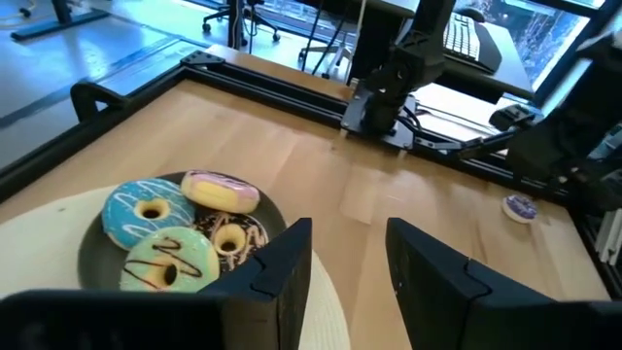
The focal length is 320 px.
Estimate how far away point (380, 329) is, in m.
0.314
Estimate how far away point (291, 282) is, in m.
0.069
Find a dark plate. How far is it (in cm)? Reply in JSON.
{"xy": [95, 255], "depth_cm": 29.0}
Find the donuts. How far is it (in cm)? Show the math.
Location: (180, 233)
Edges: (127, 258), (218, 260)
Size in pixels = √((218 - 127)² + (260 - 258)²) = 91 px
Physical size ≈ 7.9 cm
Depth = focal length · physical size / size in pixels = 320 · 7.9 / 91 = 27.8 cm
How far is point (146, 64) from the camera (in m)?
2.278
